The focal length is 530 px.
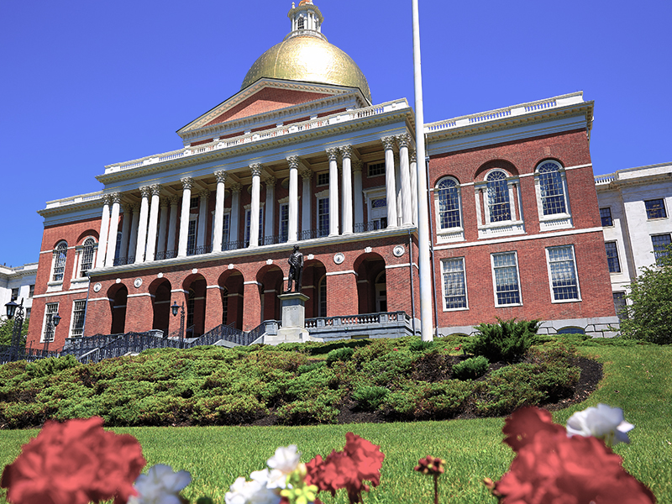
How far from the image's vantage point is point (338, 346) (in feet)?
69.3

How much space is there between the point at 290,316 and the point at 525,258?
1511 cm

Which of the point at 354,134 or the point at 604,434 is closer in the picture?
the point at 604,434

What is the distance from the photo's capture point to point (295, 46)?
153ft

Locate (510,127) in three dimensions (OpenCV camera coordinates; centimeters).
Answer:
(1135, -815, 3504)

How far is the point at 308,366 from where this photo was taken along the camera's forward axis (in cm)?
1695

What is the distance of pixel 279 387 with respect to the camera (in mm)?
14805

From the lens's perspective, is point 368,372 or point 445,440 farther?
point 368,372

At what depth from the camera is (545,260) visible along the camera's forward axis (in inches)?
1288

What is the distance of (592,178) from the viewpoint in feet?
109

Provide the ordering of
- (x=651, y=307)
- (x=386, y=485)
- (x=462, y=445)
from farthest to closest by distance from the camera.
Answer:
1. (x=651, y=307)
2. (x=462, y=445)
3. (x=386, y=485)

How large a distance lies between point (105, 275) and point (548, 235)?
103 ft

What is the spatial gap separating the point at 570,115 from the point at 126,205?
34048mm

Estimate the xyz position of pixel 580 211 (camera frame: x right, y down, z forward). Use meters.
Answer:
(14.83, -2.48, 32.74)

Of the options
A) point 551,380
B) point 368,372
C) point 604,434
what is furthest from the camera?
point 368,372

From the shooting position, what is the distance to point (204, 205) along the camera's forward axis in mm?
41536

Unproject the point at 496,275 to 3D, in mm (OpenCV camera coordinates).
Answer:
(10063, 1455, 33796)

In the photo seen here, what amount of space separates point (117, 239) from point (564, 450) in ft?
154

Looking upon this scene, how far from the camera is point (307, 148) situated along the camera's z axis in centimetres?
3648

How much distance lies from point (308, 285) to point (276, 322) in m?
6.19

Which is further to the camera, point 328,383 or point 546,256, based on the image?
point 546,256

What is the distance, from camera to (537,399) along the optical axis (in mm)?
12599

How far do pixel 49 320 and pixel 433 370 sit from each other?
41.3 m
